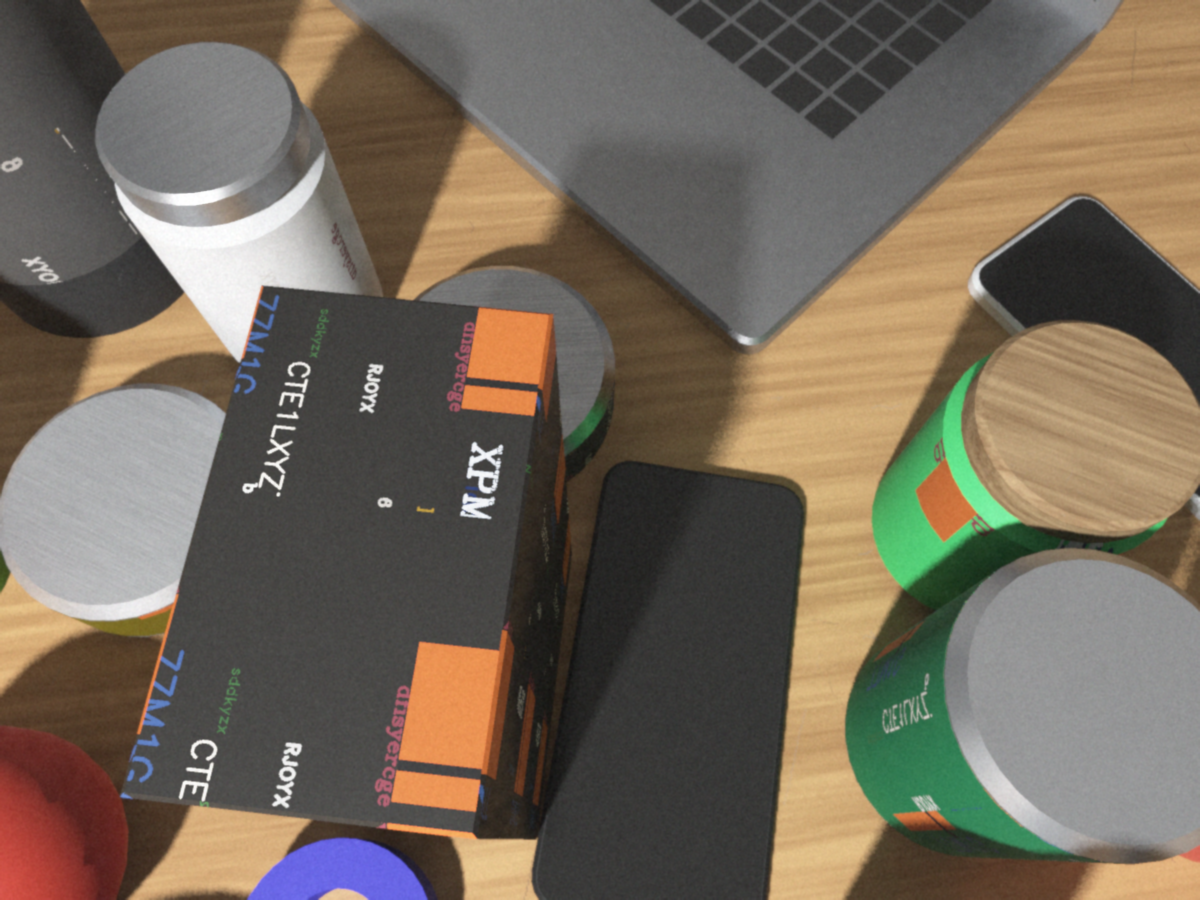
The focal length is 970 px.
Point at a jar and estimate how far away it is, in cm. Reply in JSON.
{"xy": [230, 182], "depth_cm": 27.6}
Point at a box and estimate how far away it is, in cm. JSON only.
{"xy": [372, 575], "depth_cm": 17.2}
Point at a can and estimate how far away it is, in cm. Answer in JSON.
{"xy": [1040, 716], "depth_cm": 22.8}
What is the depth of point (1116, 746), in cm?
22.6
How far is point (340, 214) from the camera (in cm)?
32.3
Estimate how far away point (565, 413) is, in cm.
33.9
